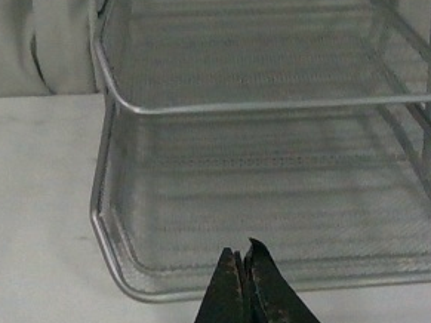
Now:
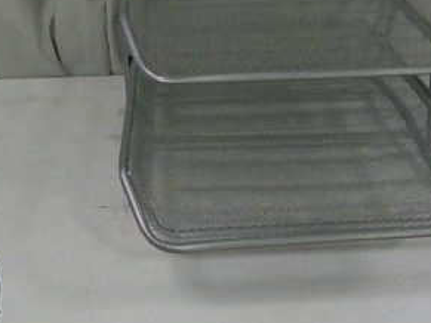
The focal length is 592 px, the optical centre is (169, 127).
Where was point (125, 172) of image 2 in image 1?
[96, 214]
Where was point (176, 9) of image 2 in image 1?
[163, 25]
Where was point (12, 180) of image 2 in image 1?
out of view
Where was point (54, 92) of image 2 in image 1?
[36, 112]
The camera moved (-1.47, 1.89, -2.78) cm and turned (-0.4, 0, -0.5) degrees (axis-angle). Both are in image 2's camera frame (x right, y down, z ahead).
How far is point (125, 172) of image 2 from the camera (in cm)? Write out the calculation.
In image 1: (96, 214)
Lens distortion: small
Corrected for the turn = (96, 214) rotated by (0.4, 0, 0.5) degrees = (95, 209)
Shift in y = 209 - 172 = 37 px
Pixels from centre = 209 - 127 = 82 px
Depth = (focal length * move down - pixels from centre * move ahead) / shift = (592 * 1.89 - 82 * (-2.78)) / 37 = (1118.88 - (-227.96)) / 37 = 1346.84 / 37 = 36.4 cm
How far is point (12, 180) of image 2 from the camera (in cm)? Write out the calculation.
In image 1: out of view, so can't triangulate
Depth by eye ≈ 56.9 cm
